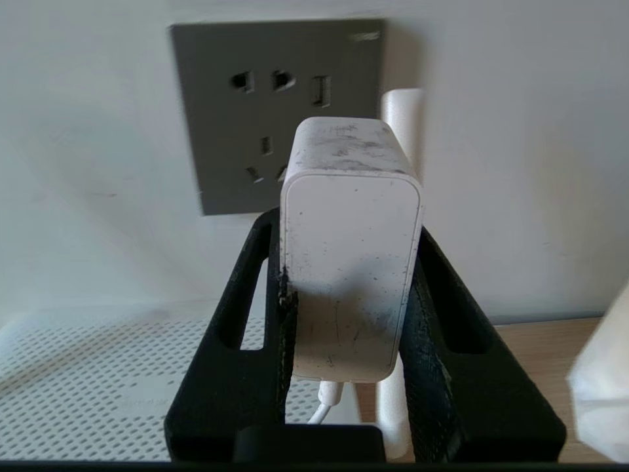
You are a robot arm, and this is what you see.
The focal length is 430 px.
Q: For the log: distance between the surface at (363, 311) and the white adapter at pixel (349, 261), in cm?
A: 1.4 centimetres.
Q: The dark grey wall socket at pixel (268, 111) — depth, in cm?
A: 19.7 centimetres.
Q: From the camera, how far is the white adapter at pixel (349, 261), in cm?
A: 9.4 centimetres.
